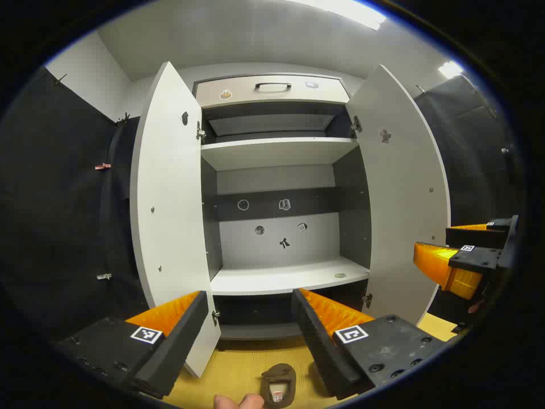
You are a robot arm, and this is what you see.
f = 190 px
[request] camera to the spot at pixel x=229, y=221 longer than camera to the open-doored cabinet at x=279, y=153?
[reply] Yes.
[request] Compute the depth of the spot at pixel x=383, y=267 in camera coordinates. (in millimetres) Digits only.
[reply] 384
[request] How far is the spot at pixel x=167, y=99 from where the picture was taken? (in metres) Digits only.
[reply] 0.26
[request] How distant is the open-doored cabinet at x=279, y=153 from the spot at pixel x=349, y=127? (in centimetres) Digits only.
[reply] 27
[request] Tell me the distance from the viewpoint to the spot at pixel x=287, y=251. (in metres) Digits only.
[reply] 0.74
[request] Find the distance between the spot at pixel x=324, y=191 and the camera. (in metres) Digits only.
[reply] 0.77
